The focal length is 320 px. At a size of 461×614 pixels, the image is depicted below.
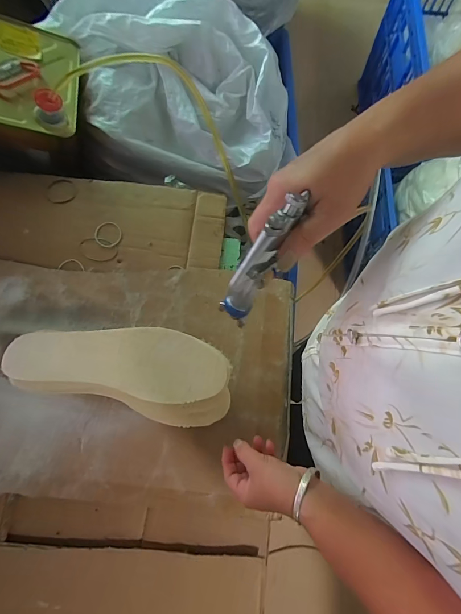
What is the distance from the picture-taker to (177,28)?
0.612m

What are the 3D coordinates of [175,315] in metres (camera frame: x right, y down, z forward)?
(-0.094, 0.014, 0.547)

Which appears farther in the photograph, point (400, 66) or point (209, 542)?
point (400, 66)

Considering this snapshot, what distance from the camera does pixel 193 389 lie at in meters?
0.429

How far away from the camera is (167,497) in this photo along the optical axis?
18.96 inches

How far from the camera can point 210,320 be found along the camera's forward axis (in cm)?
55.1

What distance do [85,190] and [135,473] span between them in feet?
1.660

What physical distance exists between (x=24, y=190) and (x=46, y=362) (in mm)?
376

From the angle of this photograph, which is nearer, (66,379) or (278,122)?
(66,379)

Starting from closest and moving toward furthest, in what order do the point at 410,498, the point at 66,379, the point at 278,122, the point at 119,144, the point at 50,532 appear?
the point at 410,498, the point at 66,379, the point at 50,532, the point at 119,144, the point at 278,122

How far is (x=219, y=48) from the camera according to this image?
2.095ft

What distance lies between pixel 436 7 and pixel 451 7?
5.7cm

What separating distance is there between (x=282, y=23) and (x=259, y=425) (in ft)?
3.835

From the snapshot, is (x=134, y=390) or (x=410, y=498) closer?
(x=410, y=498)

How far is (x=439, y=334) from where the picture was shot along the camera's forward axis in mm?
204

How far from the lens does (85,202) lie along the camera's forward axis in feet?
1.980

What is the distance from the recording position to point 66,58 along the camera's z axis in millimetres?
655

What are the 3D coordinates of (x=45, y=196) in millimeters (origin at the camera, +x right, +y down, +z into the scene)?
(-346, -207, 602)

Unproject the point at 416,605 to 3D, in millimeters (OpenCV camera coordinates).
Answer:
(159, 255, 275)

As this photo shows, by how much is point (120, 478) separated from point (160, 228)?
0.421 meters

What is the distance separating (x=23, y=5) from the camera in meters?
0.978

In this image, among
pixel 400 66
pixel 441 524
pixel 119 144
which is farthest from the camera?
pixel 400 66

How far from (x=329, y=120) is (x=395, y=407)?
68.70 inches
